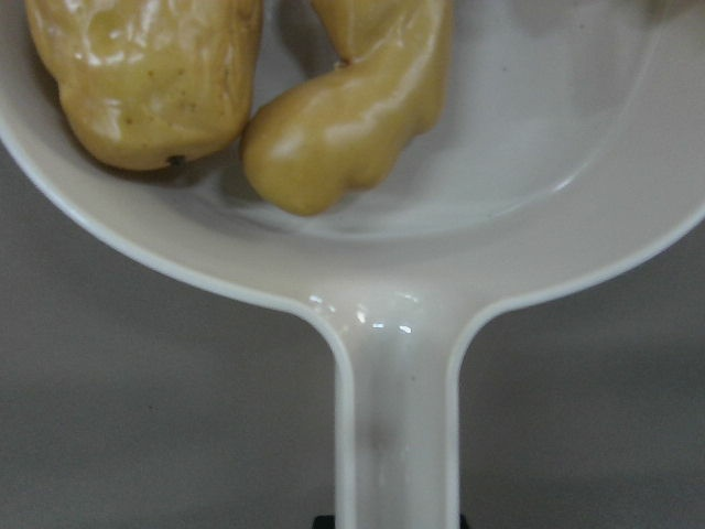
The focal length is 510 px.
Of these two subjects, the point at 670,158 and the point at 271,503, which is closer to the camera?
the point at 670,158

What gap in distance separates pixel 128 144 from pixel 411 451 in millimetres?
110

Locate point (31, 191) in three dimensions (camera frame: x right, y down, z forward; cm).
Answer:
(-11.1, -2.6, 17.7)

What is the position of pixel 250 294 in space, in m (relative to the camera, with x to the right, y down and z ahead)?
(-0.027, 0.007, 0.135)

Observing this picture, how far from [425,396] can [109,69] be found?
12.0cm

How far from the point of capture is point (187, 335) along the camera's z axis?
0.632 feet

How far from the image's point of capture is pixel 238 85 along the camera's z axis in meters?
0.14

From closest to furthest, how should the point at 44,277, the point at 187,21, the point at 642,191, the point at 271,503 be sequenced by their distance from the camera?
the point at 187,21 < the point at 642,191 < the point at 44,277 < the point at 271,503

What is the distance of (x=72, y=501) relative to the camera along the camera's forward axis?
0.20m

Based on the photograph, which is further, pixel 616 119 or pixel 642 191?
pixel 616 119

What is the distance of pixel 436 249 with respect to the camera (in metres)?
0.18

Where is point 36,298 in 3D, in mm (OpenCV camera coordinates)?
(-114, 11, 184)

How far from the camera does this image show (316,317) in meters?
0.14

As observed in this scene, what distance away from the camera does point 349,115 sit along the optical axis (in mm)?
148

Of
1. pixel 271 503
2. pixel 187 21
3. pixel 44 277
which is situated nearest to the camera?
pixel 187 21

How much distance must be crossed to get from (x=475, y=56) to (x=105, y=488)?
0.22 meters

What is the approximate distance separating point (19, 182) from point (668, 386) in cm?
26.9

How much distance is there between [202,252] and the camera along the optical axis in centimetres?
14.4

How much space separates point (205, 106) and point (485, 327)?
13.4cm

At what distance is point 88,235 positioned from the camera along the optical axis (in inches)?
7.16

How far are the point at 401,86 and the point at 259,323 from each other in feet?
0.33

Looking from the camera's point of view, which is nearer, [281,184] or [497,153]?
[281,184]

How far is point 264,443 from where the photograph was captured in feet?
0.67
